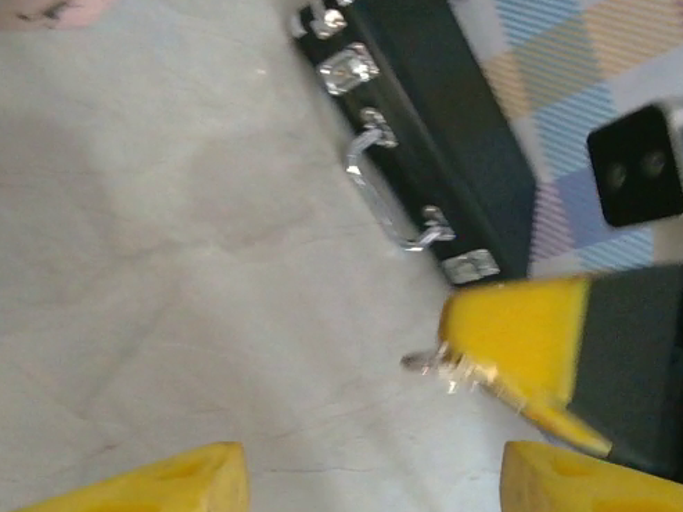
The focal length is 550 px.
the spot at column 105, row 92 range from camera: 27 centimeters
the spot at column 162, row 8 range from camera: 32 centimeters
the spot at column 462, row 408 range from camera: 45 centimeters
